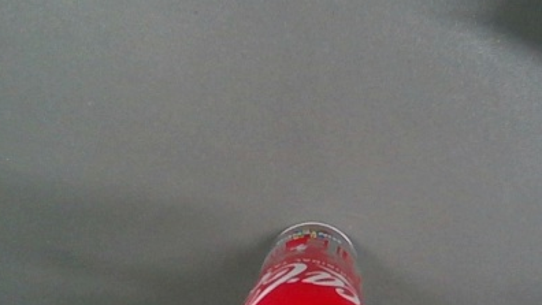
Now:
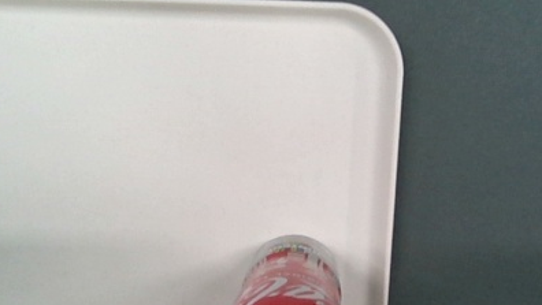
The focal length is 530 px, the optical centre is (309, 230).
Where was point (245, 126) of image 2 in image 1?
out of view
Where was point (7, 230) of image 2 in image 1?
out of view
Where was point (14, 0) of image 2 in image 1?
out of view
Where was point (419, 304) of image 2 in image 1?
out of view
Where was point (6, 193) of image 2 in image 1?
out of view
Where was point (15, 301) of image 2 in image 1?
out of view
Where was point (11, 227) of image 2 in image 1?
out of view
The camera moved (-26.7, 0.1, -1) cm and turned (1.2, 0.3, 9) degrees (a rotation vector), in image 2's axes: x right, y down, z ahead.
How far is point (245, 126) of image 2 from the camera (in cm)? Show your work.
In image 1: out of view, so can't triangulate
Depth ≈ 28.9 cm
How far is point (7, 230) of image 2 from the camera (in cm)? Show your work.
In image 1: out of view, so can't triangulate
Depth ≈ 29.9 cm
